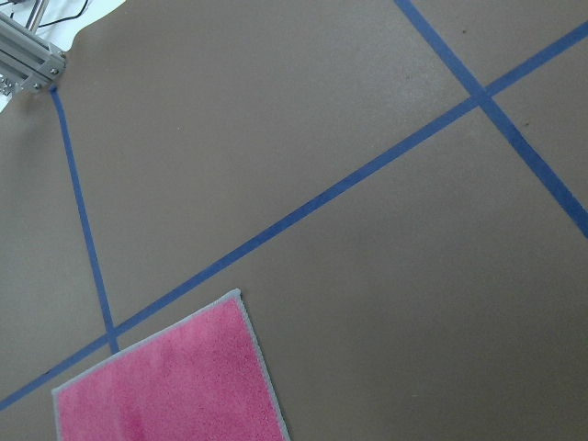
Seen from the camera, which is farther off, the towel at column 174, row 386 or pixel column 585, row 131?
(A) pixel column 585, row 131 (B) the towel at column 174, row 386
B
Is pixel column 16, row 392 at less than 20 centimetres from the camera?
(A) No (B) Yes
A
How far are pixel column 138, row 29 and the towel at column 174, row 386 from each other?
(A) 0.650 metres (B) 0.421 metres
B
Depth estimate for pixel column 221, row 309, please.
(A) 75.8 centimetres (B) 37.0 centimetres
B
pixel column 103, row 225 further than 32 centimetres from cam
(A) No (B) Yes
B
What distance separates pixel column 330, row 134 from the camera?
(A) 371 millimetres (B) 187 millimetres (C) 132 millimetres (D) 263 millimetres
A
